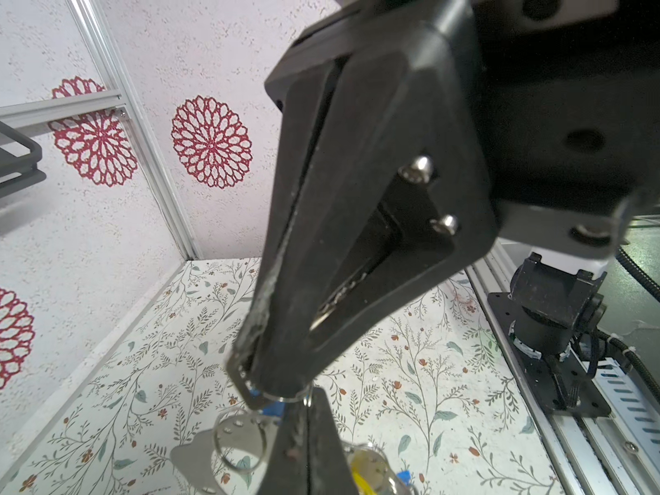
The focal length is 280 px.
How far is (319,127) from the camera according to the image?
72mm

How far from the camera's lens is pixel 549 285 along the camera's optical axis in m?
0.360

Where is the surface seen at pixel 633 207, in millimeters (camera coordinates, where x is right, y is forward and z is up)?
(66, 67, 8)

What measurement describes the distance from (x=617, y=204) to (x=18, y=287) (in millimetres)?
682

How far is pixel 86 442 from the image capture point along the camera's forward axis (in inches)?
15.34

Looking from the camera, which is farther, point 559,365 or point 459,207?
point 559,365

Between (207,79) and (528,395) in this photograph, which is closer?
(528,395)

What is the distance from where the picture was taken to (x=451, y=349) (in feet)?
1.505

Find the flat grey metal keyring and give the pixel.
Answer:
(217, 445)

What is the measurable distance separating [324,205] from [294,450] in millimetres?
55

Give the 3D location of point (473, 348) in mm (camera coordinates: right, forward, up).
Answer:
(222, 458, -149)

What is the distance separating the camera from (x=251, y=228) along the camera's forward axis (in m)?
0.773

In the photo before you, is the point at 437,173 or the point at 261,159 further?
the point at 261,159

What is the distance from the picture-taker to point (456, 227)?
79 mm

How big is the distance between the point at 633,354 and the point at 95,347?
0.906m

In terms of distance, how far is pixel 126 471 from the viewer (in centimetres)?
35.5

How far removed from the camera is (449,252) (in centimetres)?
8.5

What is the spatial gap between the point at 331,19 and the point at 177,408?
0.513 metres
